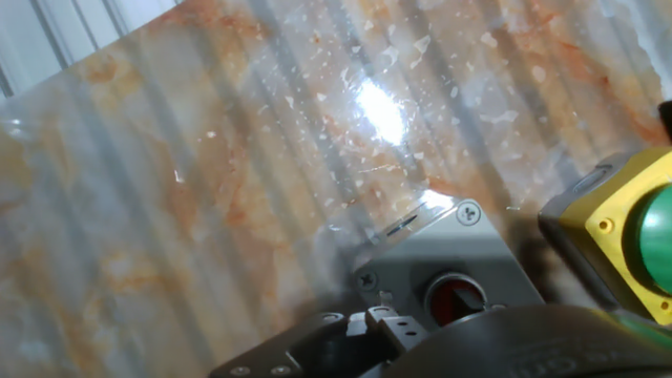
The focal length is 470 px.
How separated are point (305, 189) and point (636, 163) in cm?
19.8

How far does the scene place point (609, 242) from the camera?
0.248 m

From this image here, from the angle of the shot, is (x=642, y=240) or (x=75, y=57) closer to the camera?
(x=642, y=240)

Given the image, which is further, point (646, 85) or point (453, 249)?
point (646, 85)

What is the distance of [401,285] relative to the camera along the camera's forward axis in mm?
234

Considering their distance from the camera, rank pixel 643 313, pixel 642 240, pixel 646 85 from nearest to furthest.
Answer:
pixel 642 240, pixel 643 313, pixel 646 85

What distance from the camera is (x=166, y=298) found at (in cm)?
32.6

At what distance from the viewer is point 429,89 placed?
31.6 centimetres

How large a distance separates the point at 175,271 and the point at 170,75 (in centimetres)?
13.4

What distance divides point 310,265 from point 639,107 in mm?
241

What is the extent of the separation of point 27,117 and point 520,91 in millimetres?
335

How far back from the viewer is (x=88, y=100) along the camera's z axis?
32.7 centimetres

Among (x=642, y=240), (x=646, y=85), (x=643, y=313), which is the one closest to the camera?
(x=642, y=240)

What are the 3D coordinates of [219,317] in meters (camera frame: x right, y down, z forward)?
(-0.084, 0.086, 0.325)

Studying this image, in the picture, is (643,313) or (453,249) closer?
(453,249)

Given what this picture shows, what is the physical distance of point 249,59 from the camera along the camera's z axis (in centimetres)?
32.1

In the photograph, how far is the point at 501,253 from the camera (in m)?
0.233

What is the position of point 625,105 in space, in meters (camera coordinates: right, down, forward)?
(0.185, -0.056, 0.312)

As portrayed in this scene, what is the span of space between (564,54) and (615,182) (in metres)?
0.099

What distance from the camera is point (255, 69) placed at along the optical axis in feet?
1.054

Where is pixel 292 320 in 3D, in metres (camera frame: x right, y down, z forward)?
(-0.034, 0.088, 0.323)

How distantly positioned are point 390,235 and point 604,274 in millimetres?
122

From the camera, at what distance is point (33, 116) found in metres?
0.328
